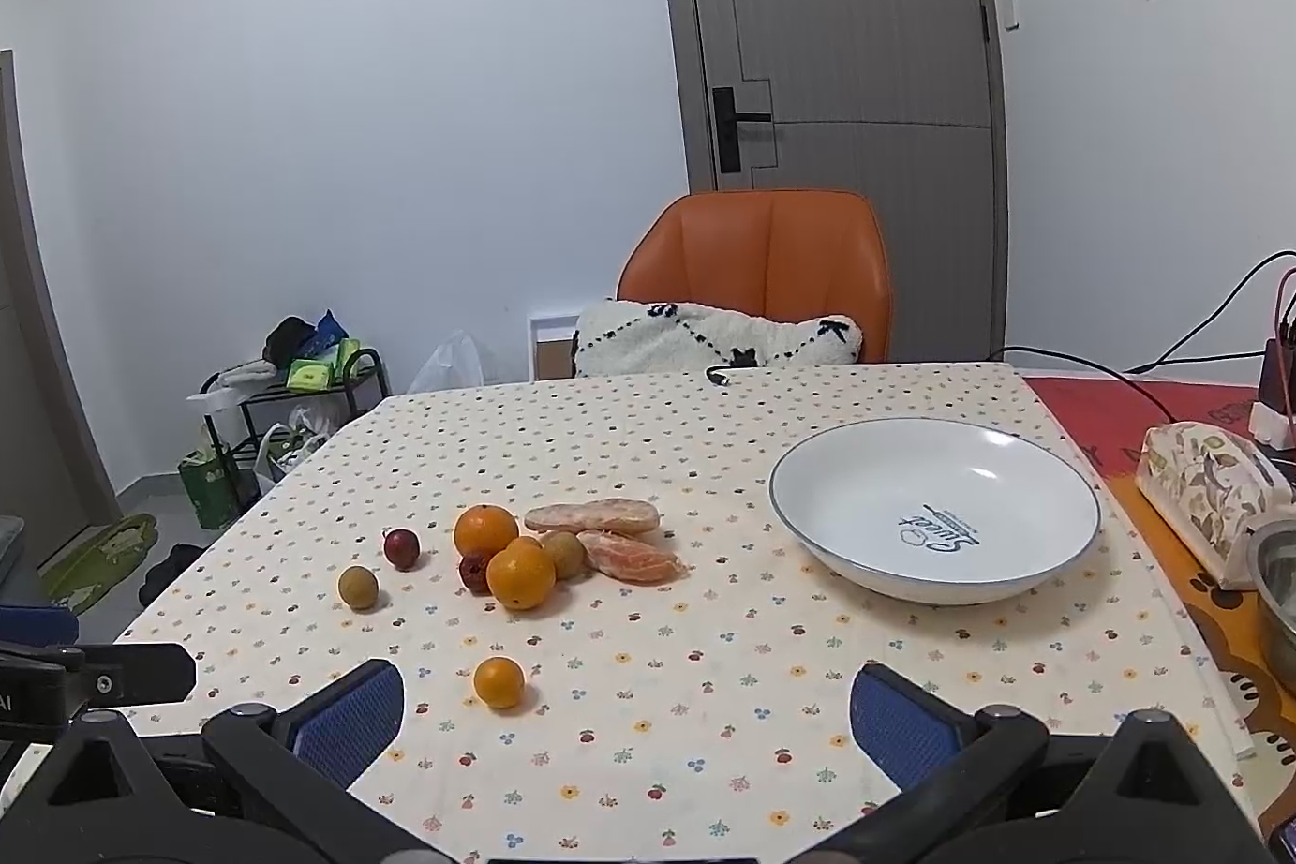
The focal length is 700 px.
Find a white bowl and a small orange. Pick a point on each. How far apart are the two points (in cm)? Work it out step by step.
White bowl: at (918, 509), depth ≈ 44.1 cm
Small orange: at (481, 529), depth ≈ 44.1 cm
Gap in the image plane ≈ 28.9 cm
Depth gap = 44.1 - 44.1 = 0.0 cm
Total distance = √(gap in the image plane² + depth gap²) = √(28.9² + 0.0²) = 28.9 cm
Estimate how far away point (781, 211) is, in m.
1.12
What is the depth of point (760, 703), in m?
0.32
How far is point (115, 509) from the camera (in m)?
2.38
